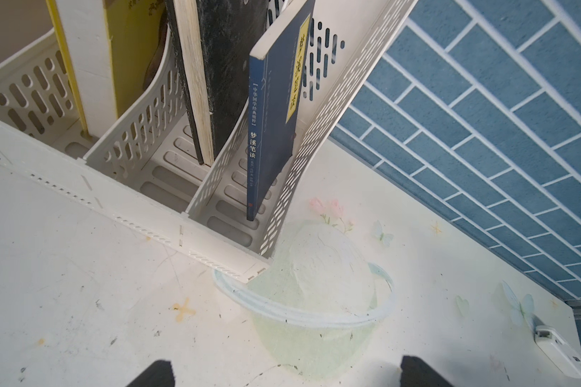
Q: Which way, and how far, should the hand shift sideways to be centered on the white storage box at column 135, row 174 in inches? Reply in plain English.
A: 7 inches to the left, more or less.
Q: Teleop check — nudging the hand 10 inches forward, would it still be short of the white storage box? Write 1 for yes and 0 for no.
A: 0
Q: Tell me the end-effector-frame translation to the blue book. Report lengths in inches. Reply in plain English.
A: Should be 0 inches to the left, 4 inches up and 6 inches forward.
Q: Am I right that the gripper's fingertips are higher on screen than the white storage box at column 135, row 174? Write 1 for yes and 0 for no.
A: 0.
